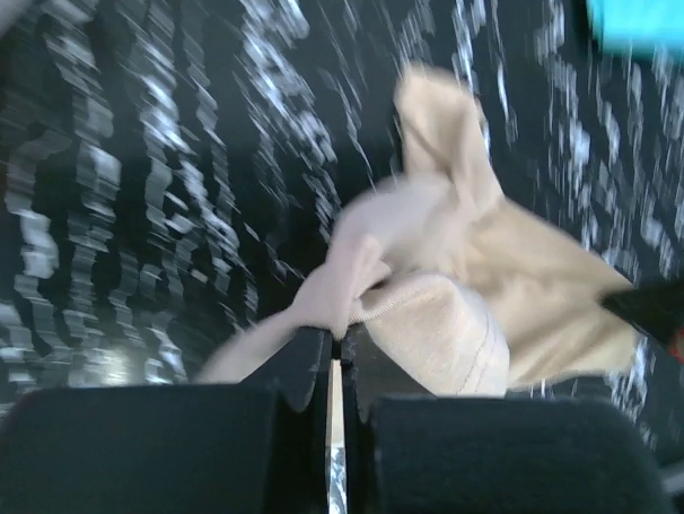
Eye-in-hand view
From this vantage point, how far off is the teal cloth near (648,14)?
About 53 centimetres
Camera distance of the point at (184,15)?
About 41 centimetres
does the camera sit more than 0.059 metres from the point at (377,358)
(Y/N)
Y
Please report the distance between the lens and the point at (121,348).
About 36 centimetres
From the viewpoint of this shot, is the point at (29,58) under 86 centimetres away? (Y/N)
Y
